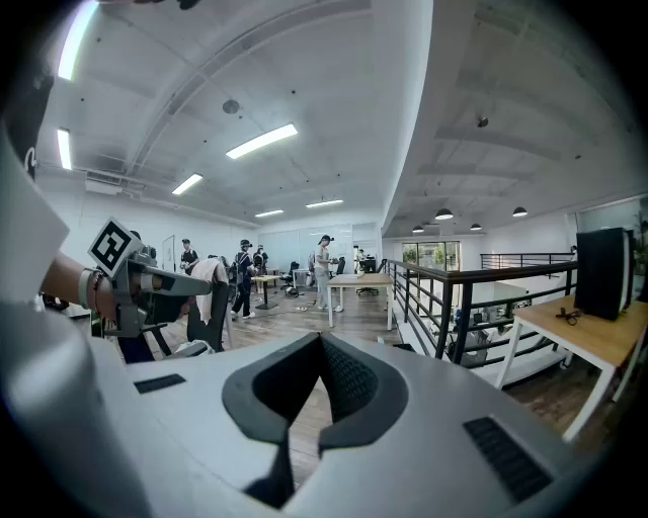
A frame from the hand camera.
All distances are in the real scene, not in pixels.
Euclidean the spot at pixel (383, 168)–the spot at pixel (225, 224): 18.9 feet
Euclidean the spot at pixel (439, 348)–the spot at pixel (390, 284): 4.1 feet
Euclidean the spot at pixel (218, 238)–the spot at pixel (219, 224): 1.8 feet
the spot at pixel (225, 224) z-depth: 16.9 feet
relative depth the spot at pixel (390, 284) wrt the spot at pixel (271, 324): -1.5 feet
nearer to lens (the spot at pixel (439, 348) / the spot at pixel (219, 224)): The spot at pixel (439, 348)
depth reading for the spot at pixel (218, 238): 15.9 feet
